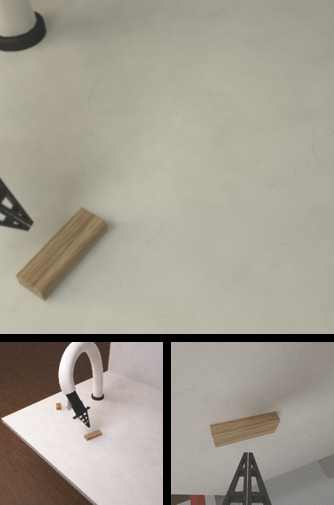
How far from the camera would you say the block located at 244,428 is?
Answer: 17.4 centimeters.
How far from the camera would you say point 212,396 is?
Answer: 13.4 centimeters.
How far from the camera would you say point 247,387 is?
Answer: 14.0 centimeters.
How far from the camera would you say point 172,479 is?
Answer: 29.1 centimeters.
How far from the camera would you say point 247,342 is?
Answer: 10.1 centimeters.
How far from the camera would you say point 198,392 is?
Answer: 12.5 centimeters.
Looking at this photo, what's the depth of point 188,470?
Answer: 28.1 centimeters.
